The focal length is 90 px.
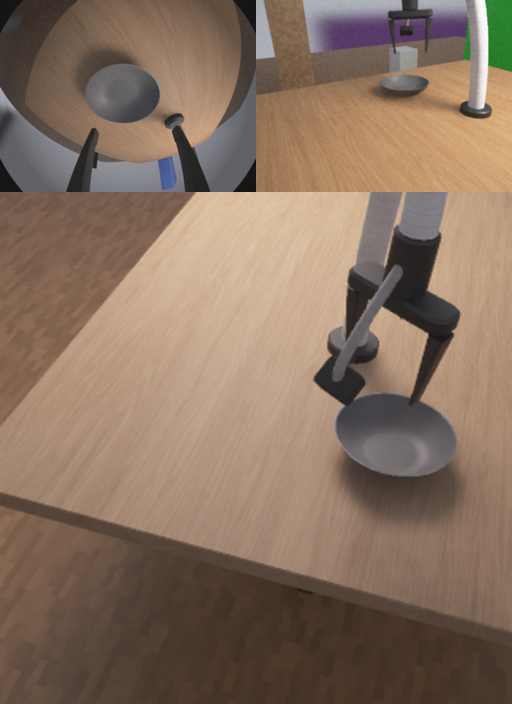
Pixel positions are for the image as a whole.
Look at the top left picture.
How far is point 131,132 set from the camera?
388 mm

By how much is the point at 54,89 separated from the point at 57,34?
6.89 inches

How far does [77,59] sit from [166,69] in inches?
8.62

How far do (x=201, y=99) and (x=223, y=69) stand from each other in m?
0.156

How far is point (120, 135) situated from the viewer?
0.408 metres

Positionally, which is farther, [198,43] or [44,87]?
[44,87]

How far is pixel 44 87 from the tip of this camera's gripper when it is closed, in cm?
33.5

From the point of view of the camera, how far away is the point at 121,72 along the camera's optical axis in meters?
0.195

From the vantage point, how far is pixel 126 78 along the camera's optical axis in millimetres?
212

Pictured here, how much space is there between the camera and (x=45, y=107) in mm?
279

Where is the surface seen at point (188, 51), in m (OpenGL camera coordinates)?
(0.154, 0.114, -0.166)

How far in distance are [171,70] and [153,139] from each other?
41.5 centimetres

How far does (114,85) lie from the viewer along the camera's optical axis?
8.80 inches

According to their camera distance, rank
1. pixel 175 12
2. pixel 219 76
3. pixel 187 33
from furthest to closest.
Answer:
pixel 219 76 → pixel 187 33 → pixel 175 12

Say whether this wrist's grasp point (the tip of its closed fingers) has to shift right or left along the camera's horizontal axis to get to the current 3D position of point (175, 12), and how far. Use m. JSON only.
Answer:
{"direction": "right", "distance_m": 0.091}

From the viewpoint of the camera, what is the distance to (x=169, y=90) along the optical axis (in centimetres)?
24.3

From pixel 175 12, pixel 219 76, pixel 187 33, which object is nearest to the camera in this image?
pixel 175 12

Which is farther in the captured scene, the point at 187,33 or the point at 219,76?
the point at 219,76

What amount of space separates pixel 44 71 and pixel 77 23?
18.3 cm

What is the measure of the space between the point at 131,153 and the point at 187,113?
58.1cm

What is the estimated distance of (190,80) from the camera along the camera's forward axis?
0.220 metres

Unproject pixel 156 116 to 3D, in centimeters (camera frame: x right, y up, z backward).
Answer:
(10.7, -8.0, -31.9)

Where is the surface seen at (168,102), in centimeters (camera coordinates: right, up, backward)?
(13.7, -2.1, -27.3)

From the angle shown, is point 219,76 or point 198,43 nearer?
point 198,43

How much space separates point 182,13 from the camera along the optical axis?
0.356ft

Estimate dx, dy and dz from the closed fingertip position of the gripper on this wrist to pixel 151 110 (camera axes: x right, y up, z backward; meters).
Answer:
(0.053, 0.008, -0.125)
